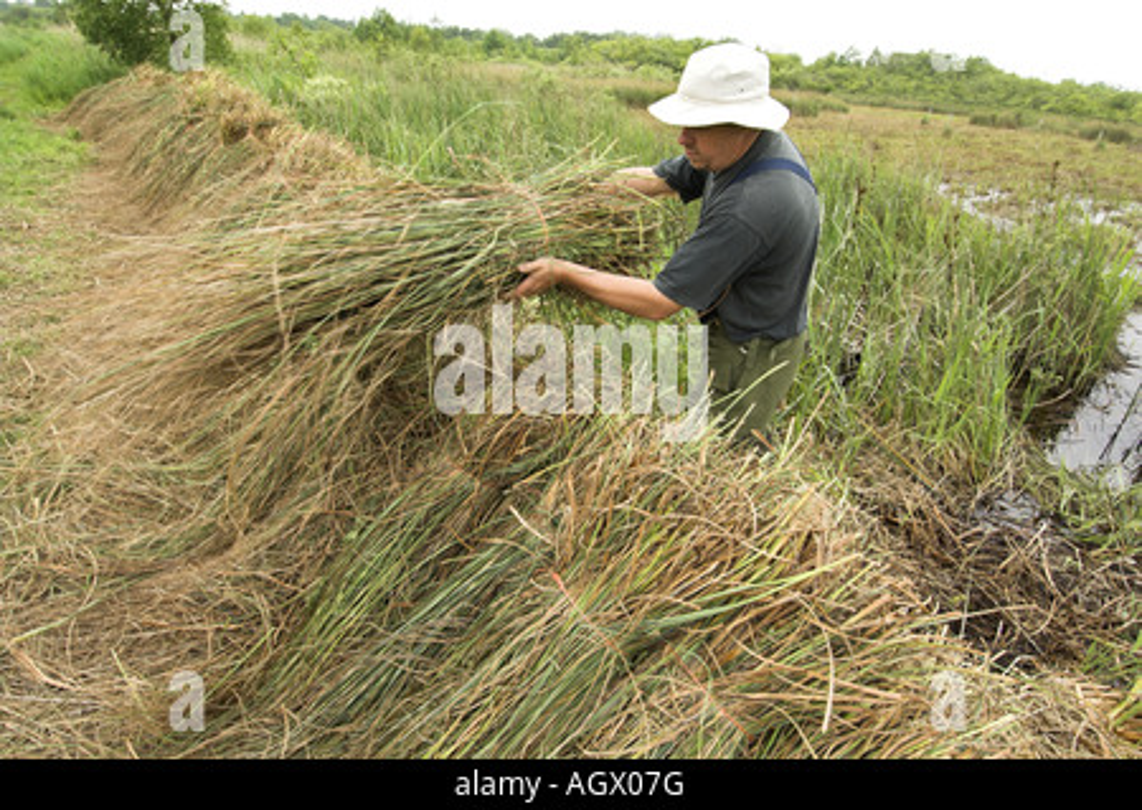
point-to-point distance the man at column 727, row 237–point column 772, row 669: 0.99 metres
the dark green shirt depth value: 1.79 metres
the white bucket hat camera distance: 1.77 metres
